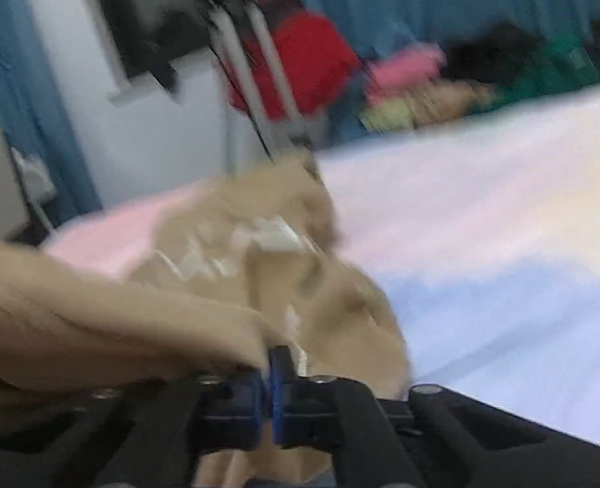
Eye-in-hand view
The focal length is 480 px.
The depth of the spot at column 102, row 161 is 181.4 cm.
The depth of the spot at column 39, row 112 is 168.8 cm.
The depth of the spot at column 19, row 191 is 135.9 cm.
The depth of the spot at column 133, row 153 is 178.9 cm.
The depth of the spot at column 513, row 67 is 113.2 cm.
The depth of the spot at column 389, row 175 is 52.2 cm.
